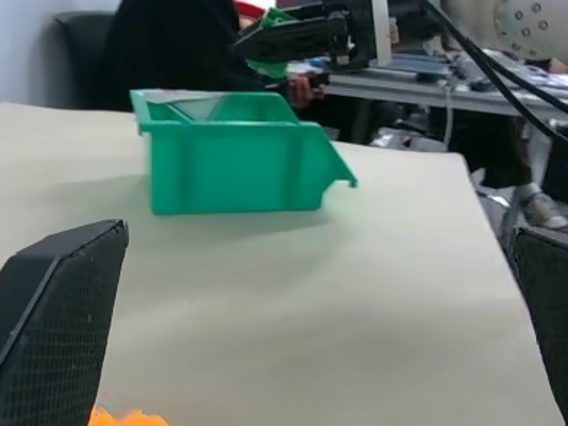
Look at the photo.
Depth to the point at (504, 32), please. (Unit: m)
Answer:
0.384m
what is distance between the point at (504, 32) and the point at (239, 220)
(Unit: m)
Answer:
0.237m
What's the depth to the point at (280, 252)? (Unit: m)
Answer:
0.416m
For this image, determine the depth of the point at (368, 41). (Unit: m)
Answer:
0.413m
